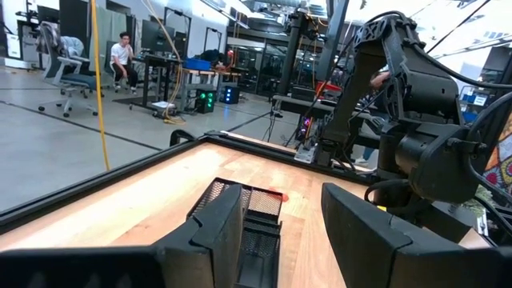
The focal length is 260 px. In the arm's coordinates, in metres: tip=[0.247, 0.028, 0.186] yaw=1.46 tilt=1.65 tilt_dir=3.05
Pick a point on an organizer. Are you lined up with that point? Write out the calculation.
Organizer: pixel (262, 201)
Where the gripper would land if lowered vertically: below the image
Offset right in the image ≈ 0.029 m
Offset up in the image ≈ 0.319 m
Image right, in the arm's axes = (cos(yaw), sin(yaw)) = (cos(1.46), sin(1.46)) = (0.111, 0.994)
Image up, in the arm's axes = (-sin(yaw), cos(yaw)) = (-0.994, 0.111)
Move = offset right × image right + offset up × image up = 0.029 × (0.111, 0.994) + 0.319 × (-0.994, 0.111) = (-0.314, 0.064) m
Goal = tip + move = (0.247, 0.028) + (-0.314, 0.064) = (-0.067, 0.092) m
Distance to move = √((-0.314)² + 0.064²) = 0.320 m
Lined up (within 0.02 m)? 0.320 ≥ 0.02, so no
